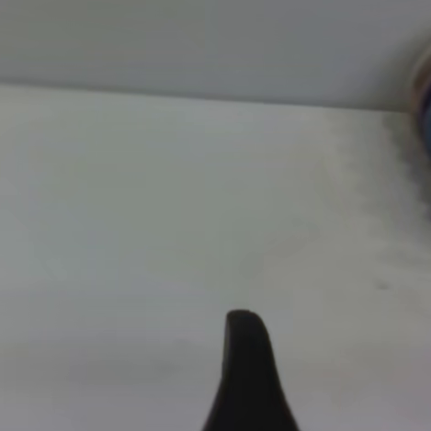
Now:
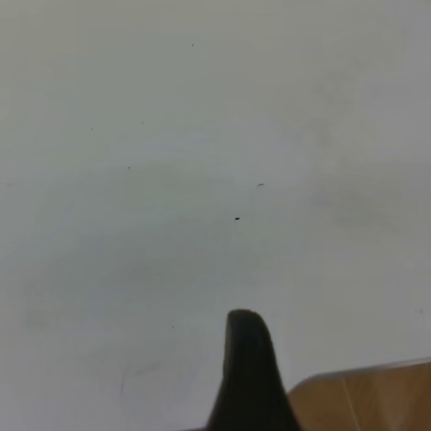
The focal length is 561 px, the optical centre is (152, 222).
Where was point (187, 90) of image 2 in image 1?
[129, 247]
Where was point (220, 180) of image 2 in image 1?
[143, 327]
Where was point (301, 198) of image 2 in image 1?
[208, 354]
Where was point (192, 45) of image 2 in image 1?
[140, 211]
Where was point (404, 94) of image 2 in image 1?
[303, 280]
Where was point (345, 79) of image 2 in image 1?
[258, 260]
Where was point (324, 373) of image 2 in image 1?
out of view
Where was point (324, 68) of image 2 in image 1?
[243, 248]
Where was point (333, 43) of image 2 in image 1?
[252, 229]
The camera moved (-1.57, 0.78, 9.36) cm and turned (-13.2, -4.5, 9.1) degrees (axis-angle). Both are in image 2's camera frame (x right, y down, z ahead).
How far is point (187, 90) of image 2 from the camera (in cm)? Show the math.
Match in image 1: (129, 247)
Lens distortion: small
Without the rotation = (129, 247) rotated by (13.2, 4.5, -9.1) degrees = (167, 117)
Shift in y = 117 - 90 = 27 px
Pixels from centre = 117 - 222 = -105 px
Depth = (focal length · move down - pixels from centre · move ahead) / shift = (561 · 0.78 - (-105) · 9.36) / 27 = (437.58 - (-982.8)) / 27 = 1420.38 / 27 = 52.6 cm
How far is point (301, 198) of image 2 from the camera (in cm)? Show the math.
Match in image 1: (208, 354)
Lens distortion: small
Without the rotation = (208, 354) rotated by (13.2, 4.5, -9.1) degrees = (261, 210)
Shift in x = 261 - 301 = -40 px
Pixels from centre = 261 - 152 = 109 px
Depth = (focal length · move right - pixels from centre · move ahead) / shift = (561 · (-1.57) - 109 · 9.36) / (-40) = (-880.77 - 1020.24) / (-40) = -1901.01 / (-40) = 47.5 cm
